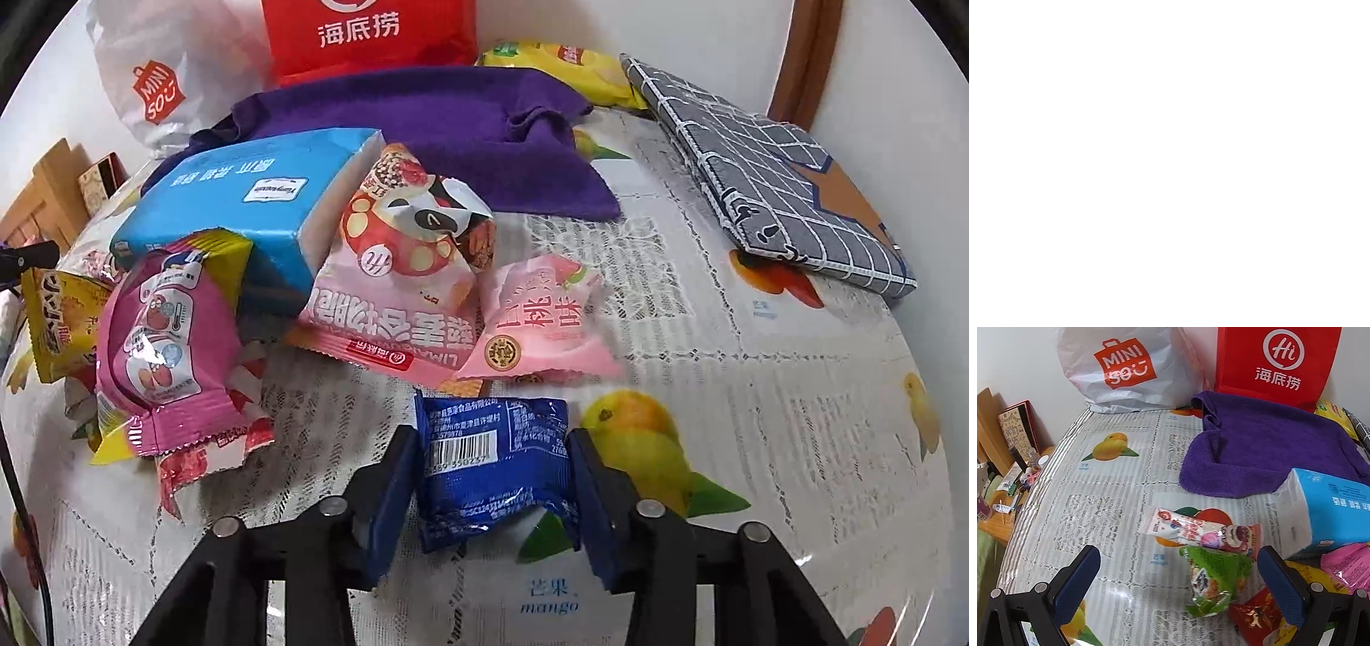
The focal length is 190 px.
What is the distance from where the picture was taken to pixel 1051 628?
4.0 centimetres

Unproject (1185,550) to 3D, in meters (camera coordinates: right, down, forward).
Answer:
(0.010, 0.055, 0.158)

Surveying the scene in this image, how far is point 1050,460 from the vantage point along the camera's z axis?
26.4 centimetres

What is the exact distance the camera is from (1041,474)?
0.246m

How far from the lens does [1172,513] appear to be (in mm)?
179

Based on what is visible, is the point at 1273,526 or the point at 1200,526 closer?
the point at 1200,526

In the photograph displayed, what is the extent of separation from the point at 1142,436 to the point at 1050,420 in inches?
17.92

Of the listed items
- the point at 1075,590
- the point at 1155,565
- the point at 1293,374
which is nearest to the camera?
the point at 1075,590

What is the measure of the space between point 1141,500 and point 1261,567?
151 mm

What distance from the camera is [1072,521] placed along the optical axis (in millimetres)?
196

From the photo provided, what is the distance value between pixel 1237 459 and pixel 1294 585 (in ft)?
0.682

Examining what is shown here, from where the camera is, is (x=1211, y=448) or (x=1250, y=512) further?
(x=1211, y=448)

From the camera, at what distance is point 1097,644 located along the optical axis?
11.3 centimetres

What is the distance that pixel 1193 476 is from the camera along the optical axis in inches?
8.34

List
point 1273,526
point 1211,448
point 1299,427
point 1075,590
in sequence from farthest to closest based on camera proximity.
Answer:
point 1299,427 > point 1211,448 > point 1273,526 > point 1075,590

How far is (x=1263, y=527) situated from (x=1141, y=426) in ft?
0.804

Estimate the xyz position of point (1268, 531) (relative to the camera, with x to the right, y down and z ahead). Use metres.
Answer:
(0.105, 0.049, 0.186)

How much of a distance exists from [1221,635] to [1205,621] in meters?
0.021

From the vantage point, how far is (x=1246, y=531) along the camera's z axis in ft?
0.553

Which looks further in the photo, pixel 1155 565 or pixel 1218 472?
pixel 1218 472

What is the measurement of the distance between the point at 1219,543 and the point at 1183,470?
0.097 m

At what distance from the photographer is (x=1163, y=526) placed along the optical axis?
162 millimetres

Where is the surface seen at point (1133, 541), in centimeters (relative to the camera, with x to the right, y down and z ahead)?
(-4.1, 5.5, 18.2)
